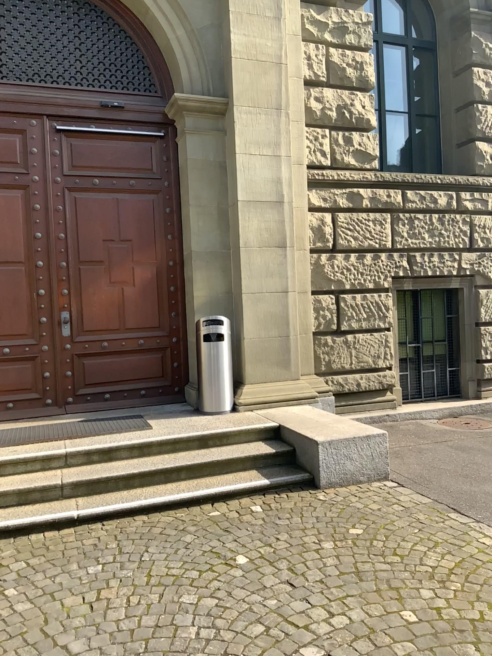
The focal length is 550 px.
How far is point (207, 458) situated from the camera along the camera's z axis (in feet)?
15.8

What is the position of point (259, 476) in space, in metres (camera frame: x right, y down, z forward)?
(0.12, 1.31, 4.59)

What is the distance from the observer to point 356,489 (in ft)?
14.7

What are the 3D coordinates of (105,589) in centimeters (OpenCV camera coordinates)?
(-78, 149, 304)

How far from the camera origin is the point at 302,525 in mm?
3773

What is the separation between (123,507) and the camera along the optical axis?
407cm

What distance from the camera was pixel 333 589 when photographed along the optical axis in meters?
2.93

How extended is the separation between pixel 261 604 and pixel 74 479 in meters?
2.17

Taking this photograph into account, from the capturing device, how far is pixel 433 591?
285 cm

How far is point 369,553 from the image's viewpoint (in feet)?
10.9

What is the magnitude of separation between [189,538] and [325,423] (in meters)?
1.81

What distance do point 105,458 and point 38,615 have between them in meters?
1.95

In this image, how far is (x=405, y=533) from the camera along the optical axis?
11.7 ft

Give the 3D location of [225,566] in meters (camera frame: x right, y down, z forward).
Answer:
(-0.11, 1.45, 3.23)

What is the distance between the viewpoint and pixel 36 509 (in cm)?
400
